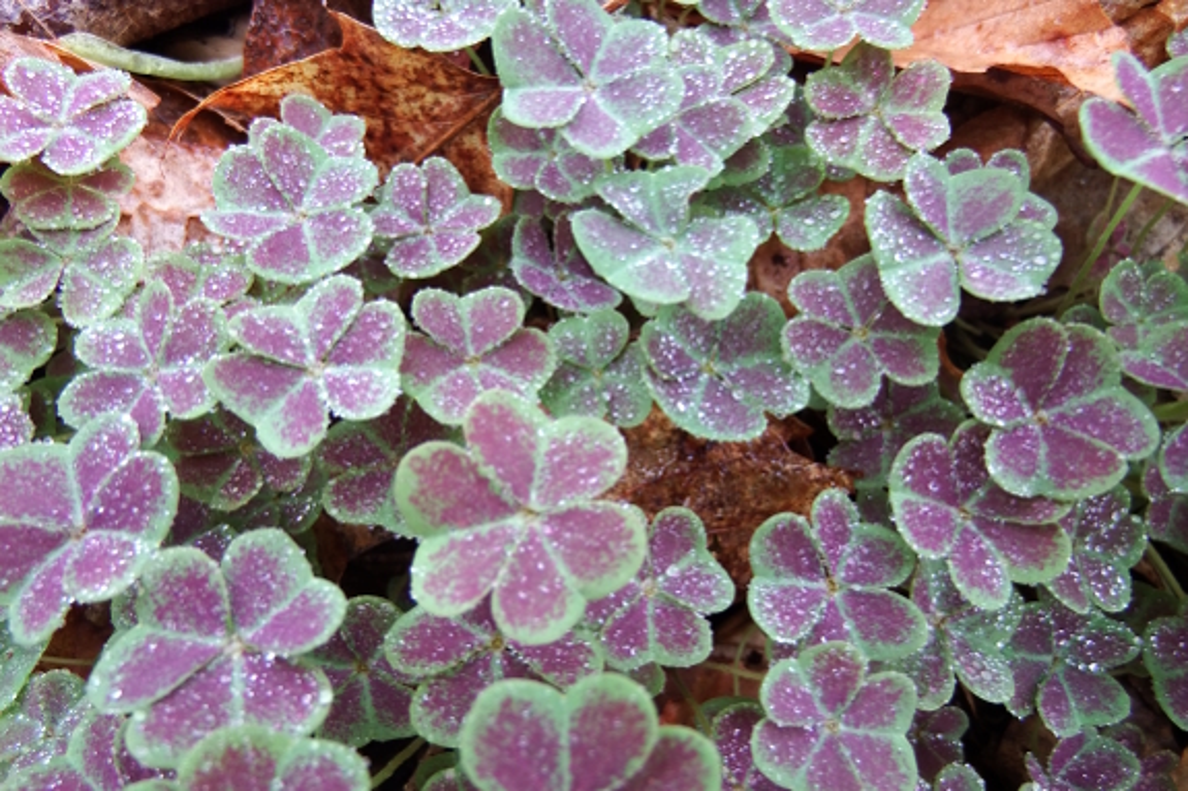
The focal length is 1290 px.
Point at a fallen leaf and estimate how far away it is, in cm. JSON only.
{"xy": [385, 100], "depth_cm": 15.7}
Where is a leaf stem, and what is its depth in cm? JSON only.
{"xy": [1098, 248], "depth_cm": 14.7}
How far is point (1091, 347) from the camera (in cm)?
13.1
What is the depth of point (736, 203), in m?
0.145
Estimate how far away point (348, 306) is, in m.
0.128
